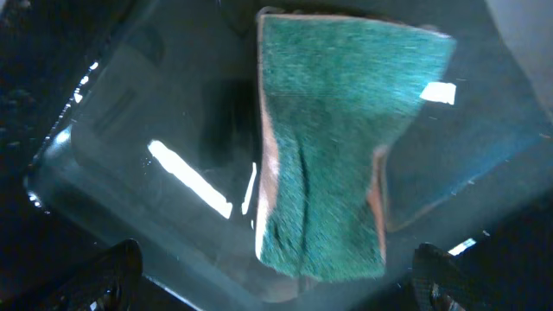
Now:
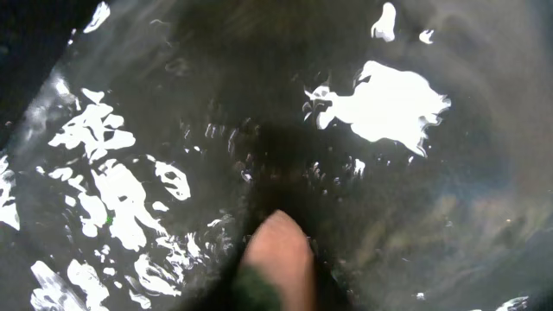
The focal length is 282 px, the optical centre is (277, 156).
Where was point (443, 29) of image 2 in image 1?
out of view
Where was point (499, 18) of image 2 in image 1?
out of view
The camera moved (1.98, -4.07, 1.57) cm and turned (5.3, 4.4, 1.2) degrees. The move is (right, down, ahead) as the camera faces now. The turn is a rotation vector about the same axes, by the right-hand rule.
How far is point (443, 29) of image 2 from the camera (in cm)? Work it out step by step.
In image 1: out of view, so can't triangulate
Depth by eye ≈ 7.7 cm
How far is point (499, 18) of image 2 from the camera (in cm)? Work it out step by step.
In image 1: out of view, so can't triangulate
Depth by eye ≈ 7.5 cm
